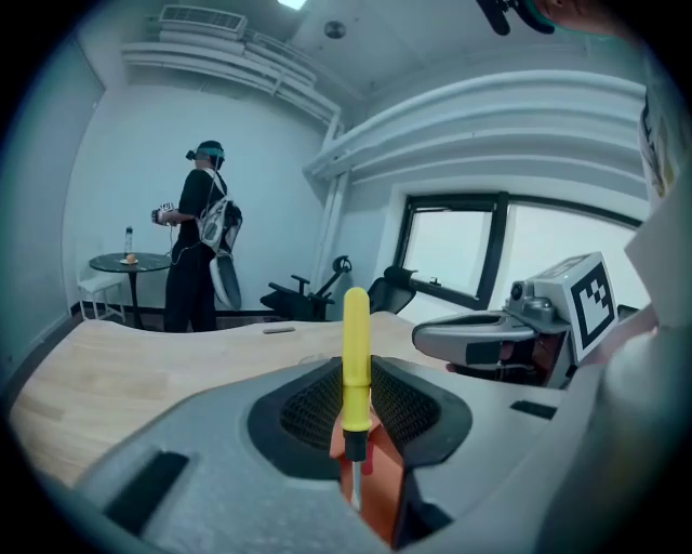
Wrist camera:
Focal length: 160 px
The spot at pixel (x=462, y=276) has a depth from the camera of 124.2 centimeters.
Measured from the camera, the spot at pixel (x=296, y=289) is 220.8 centimeters away.
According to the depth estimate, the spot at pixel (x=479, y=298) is 105.3 centimeters from the camera.
